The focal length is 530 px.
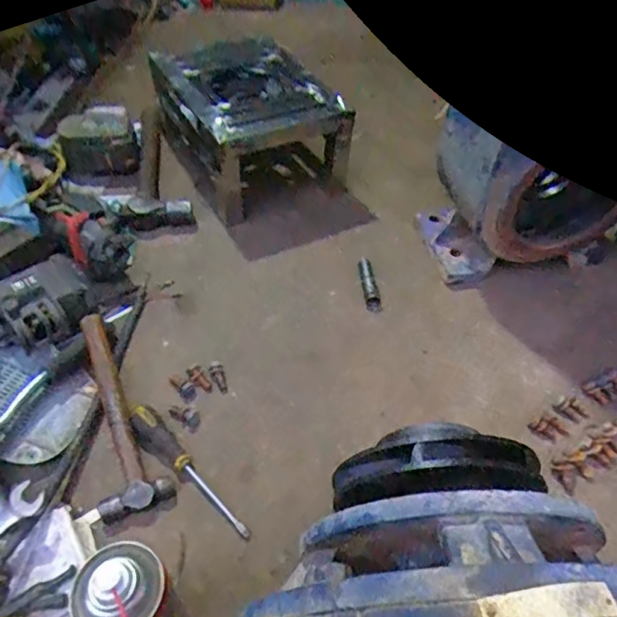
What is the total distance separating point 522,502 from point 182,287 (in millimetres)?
556

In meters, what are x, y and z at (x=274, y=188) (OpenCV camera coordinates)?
(-0.056, -0.196, 0.862)

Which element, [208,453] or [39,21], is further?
[39,21]

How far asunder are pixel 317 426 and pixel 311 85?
0.542 metres

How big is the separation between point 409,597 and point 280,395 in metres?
0.411

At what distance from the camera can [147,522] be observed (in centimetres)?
54.4

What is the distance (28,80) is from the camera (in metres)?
0.885

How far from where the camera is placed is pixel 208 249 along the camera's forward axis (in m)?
0.791

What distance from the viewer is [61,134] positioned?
32.07 inches

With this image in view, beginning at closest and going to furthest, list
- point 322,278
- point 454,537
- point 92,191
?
point 454,537 → point 322,278 → point 92,191

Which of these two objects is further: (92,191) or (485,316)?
(92,191)

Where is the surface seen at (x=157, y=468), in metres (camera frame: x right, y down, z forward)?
(-0.166, 0.176, 0.578)

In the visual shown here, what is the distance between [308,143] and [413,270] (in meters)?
0.284

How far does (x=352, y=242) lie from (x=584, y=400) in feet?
1.273

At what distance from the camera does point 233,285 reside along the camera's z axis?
30.34 inches

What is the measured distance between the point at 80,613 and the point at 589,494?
0.525m

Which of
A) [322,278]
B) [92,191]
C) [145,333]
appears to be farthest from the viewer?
[92,191]

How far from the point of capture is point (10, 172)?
0.690 metres

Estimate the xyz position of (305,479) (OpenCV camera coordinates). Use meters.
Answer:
(-0.003, 0.190, 0.584)

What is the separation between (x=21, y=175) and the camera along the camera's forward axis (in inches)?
27.12

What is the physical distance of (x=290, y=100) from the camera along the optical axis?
81.6cm

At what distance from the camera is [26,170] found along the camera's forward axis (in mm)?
693

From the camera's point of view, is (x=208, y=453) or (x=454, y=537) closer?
(x=454, y=537)
